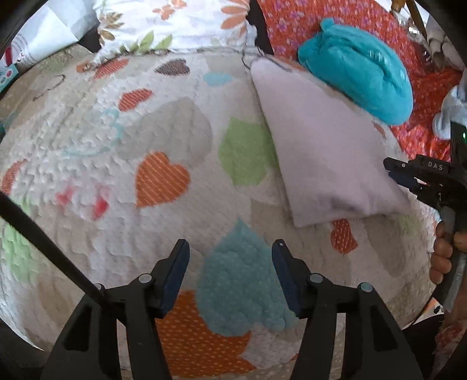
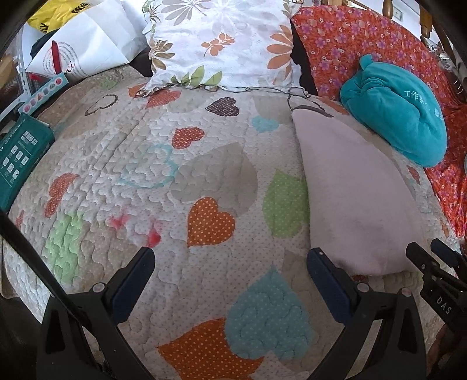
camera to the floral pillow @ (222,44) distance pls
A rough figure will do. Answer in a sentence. Seen from the camera, the floral pillow @ (222,44) lies at a depth of 0.32 m.
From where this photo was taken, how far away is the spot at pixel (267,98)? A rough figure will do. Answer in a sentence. The distance between the camera and the spot at pixel (267,98) comes out to 0.38 m.
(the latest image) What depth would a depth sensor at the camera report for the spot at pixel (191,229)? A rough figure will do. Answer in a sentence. The camera is separated from the spot at pixel (191,229) by 0.19 m.
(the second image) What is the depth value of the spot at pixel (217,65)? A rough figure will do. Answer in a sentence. The spot at pixel (217,65) has a depth from the camera of 0.35 m.
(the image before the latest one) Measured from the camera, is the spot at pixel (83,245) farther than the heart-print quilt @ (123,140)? no
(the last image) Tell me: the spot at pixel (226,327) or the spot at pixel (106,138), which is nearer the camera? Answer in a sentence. Of the spot at pixel (106,138) and the spot at pixel (226,327), the one nearer the lens is the spot at pixel (226,327).
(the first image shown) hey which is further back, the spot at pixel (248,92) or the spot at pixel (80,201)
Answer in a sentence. Of the spot at pixel (248,92) and the spot at pixel (80,201), the one with the larger depth is the spot at pixel (248,92).
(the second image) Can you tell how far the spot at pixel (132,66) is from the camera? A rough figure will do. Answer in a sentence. The z-distance from the camera to the spot at pixel (132,66) is 0.46 m.
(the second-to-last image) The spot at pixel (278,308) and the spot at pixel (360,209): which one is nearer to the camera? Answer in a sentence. Of the spot at pixel (278,308) and the spot at pixel (360,209), the camera is closer to the spot at pixel (278,308).
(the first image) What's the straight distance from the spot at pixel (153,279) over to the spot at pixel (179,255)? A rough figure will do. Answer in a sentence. The estimated distance from the spot at pixel (179,255) to the spot at pixel (153,279) is 0.03 m.
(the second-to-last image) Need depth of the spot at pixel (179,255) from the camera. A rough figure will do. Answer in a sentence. The spot at pixel (179,255) appears at a camera distance of 0.10 m.
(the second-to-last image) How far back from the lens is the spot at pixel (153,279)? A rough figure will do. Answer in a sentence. Seen from the camera, the spot at pixel (153,279) lies at a depth of 0.07 m.
